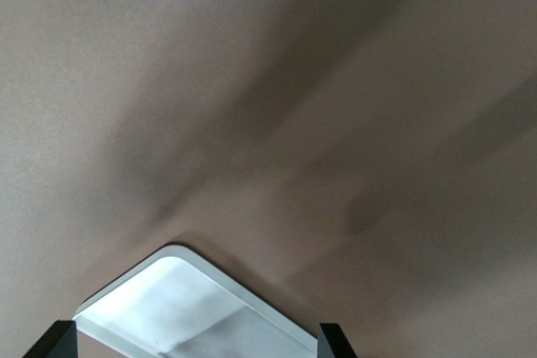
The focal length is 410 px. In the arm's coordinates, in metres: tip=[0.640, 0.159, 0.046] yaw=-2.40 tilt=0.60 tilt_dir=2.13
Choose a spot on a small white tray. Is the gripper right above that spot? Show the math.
Small white tray: pixel (200, 325)
Spot straight below the gripper: (215, 235)
Error right in the picture ≈ -0.011 m
Error up in the picture ≈ -0.079 m
Picture right, in the arm's axes = (cos(yaw), sin(yaw)) = (cos(-2.40), sin(-2.40)) = (-0.737, -0.675)
Picture up, in the arm's axes = (-sin(yaw), cos(yaw)) = (0.675, -0.737)
Move = error right · picture right + error up · picture up = -0.011 · (-0.737, -0.675) + (-0.079) · (0.675, -0.737) = (-0.045, 0.066) m
New position = tip + move = (0.640, 0.159) + (-0.045, 0.066) = (0.595, 0.225) m
Distance to move = √((-0.045)² + 0.066²) = 0.080 m
Lined up (within 0.02 m)? 0.080 ≥ 0.02, so no
